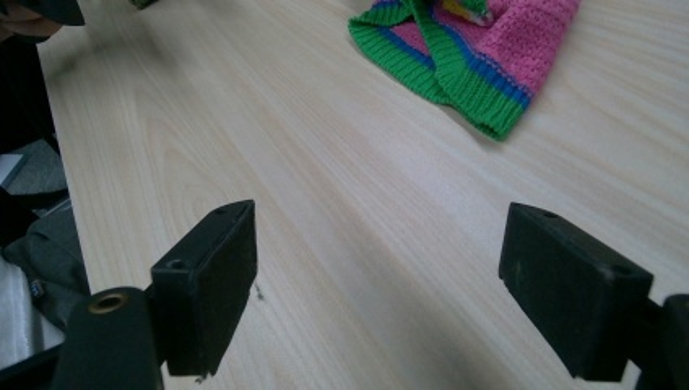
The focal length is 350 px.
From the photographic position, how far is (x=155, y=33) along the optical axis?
1.020 feet

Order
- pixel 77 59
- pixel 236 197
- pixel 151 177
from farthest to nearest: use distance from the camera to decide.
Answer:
pixel 77 59
pixel 151 177
pixel 236 197

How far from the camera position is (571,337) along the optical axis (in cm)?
7.1

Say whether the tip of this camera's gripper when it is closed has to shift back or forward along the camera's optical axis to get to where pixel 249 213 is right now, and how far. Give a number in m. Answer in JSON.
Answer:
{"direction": "back", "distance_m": 0.023}

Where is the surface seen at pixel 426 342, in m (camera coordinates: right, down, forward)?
(0.031, 0.055, 0.133)

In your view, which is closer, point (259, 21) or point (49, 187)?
point (259, 21)

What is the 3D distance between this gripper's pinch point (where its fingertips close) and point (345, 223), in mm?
55

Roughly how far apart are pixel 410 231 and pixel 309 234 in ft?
0.156

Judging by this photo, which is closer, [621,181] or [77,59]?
[621,181]

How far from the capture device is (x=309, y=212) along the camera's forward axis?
17.5 cm

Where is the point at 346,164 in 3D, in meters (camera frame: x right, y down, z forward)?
(0.002, -0.016, 0.183)

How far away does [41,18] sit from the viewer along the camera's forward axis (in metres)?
0.257

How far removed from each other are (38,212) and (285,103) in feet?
4.844

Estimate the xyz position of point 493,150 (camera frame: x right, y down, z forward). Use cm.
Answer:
(7.0, -2.1, 16.4)

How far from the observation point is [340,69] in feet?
0.724

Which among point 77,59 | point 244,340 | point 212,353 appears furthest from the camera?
point 77,59

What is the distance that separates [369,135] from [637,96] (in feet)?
0.403

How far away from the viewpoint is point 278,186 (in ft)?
0.618

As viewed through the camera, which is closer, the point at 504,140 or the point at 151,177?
the point at 504,140

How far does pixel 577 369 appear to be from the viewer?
0.228 ft

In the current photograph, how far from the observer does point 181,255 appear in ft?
0.224

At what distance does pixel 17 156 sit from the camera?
1439 millimetres

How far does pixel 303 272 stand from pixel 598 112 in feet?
0.500

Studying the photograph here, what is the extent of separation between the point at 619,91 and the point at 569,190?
0.058m

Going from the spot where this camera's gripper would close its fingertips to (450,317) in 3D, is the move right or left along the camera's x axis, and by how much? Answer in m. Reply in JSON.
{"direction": "right", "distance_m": 0.032}

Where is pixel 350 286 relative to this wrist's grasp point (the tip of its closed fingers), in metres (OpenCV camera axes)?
(-0.006, 0.031, 0.039)

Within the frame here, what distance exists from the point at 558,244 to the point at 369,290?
8.6 centimetres
